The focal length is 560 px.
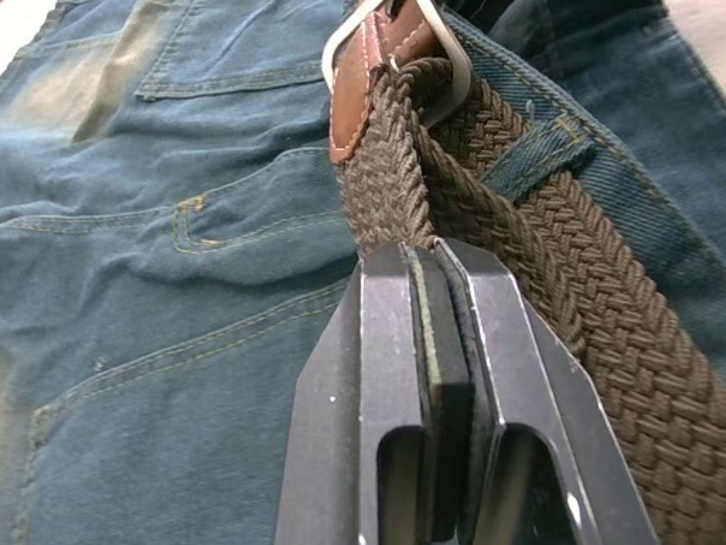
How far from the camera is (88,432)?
8.85 inches

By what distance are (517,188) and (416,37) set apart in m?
0.05

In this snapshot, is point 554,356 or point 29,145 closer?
point 554,356

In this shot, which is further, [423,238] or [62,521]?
[62,521]

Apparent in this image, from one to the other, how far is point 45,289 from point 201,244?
96 millimetres

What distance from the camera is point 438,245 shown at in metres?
0.09

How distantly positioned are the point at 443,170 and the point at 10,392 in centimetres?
23.6

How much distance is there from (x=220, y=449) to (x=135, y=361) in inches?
2.47

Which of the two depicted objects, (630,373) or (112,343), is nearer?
(630,373)

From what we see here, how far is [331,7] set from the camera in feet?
1.02

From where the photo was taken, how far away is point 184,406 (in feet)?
0.70

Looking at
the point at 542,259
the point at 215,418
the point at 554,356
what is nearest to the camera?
the point at 554,356

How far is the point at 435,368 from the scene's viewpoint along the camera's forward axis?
0.211ft

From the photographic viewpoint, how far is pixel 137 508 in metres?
0.20

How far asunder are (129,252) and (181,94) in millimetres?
114

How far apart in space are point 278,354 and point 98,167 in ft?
0.61

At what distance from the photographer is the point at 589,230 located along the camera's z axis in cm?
12.9

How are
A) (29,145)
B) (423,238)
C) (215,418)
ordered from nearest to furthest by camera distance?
(423,238) < (215,418) < (29,145)

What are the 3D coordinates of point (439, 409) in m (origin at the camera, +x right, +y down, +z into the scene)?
(0.009, 0.016, 0.063)

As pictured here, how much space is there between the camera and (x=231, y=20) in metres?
0.35

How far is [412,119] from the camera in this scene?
0.411 feet

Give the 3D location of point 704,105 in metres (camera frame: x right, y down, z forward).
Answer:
(0.113, -0.056, 0.176)

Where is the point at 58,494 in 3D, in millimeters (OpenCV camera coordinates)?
(-116, 85, 215)
